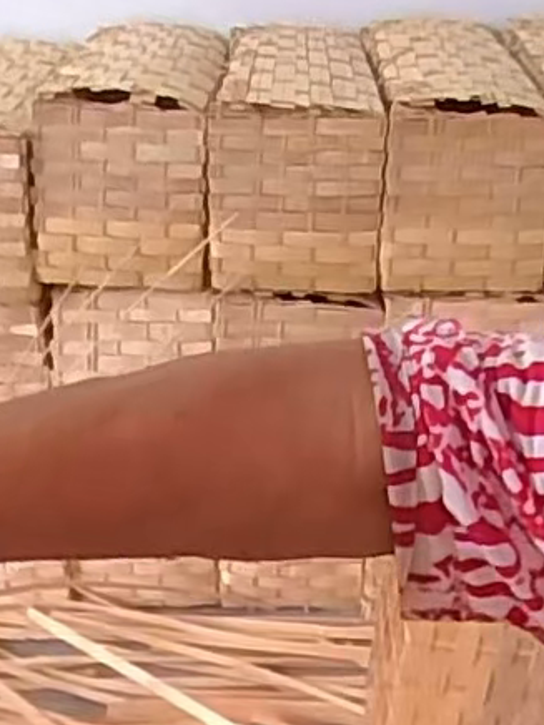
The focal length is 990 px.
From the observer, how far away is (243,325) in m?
1.13

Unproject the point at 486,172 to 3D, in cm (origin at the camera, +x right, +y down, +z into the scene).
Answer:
(22.2, -19.8, 101.0)

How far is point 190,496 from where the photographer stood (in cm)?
29.9

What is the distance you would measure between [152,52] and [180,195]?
9.76 inches

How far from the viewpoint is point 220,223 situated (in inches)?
41.39

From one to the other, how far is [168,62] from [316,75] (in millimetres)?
182

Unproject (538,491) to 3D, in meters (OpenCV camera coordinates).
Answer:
(0.082, 0.039, 0.307)

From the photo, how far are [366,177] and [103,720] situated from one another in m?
0.66

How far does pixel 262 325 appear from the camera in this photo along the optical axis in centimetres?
112.1

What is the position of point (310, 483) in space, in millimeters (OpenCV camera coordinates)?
(12, 37, 313)

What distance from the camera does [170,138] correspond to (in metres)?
1.02

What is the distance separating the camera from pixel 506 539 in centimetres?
31.7

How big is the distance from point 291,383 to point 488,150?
75.5 centimetres

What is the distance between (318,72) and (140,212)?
0.26m

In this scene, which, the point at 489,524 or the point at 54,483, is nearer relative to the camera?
the point at 54,483

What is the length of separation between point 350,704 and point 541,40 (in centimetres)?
82.3

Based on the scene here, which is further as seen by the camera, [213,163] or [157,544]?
[213,163]

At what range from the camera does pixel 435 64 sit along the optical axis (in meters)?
1.14

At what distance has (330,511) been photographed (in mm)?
321

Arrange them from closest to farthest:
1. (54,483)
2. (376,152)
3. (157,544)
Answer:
(54,483)
(157,544)
(376,152)

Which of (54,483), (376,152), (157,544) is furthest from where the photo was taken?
(376,152)

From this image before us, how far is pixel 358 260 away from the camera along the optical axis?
3.467 feet

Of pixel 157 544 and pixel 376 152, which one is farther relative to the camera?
pixel 376 152
